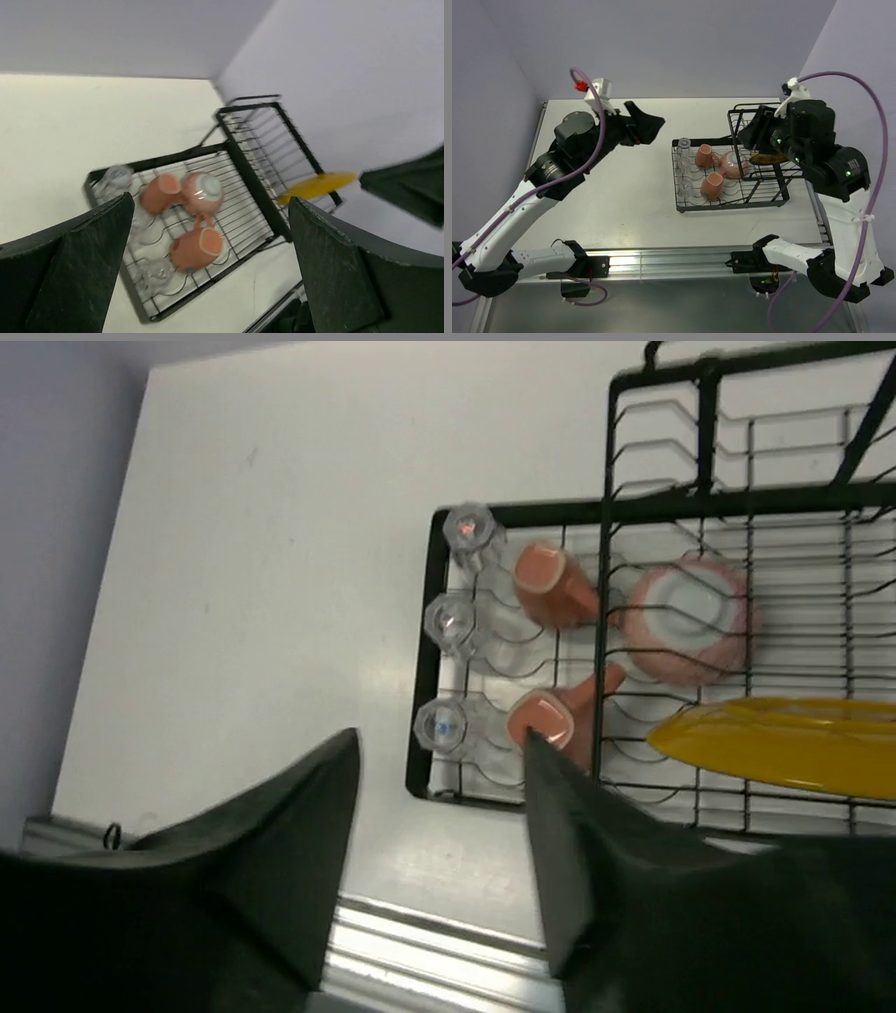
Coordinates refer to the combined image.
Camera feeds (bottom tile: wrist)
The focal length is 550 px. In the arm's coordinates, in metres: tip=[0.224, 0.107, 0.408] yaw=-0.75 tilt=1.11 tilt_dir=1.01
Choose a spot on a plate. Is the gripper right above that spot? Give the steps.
Plate: at (784, 744)
Spot straight below the gripper: (615, 772)
Error right in the picture ≈ 0.095 m
Error up in the picture ≈ 0.002 m
Picture right, in the arm's axes = (cos(yaw), sin(yaw)) = (cos(-0.75), sin(-0.75)) = (0.732, -0.682)
Picture up, in the arm's axes = (-sin(yaw), cos(yaw)) = (0.682, 0.732)
Move = error right × picture right + error up × picture up = 0.095 × (0.732, -0.682) + 0.002 × (0.682, 0.732) = (0.071, -0.063) m
Target = tip + move = (0.224, 0.107) + (0.071, -0.063) = (0.295, 0.044) m
Length of the move = √(0.071² + (-0.063)²) = 0.095 m
Lined up (within 0.02 m)? 0.095 ≥ 0.02, so no
